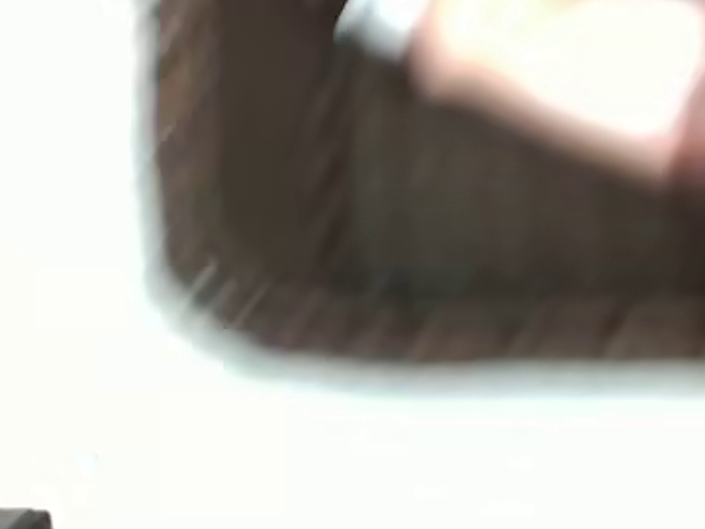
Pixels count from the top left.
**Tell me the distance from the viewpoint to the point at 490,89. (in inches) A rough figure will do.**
roughly 15 in

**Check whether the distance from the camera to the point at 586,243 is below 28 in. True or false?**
true

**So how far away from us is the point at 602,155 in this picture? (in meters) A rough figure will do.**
roughly 0.38 m

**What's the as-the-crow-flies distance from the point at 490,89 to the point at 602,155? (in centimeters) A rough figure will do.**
roughly 4 cm

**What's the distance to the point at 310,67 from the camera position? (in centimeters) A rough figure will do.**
roughly 40 cm

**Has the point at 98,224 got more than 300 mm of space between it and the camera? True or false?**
true

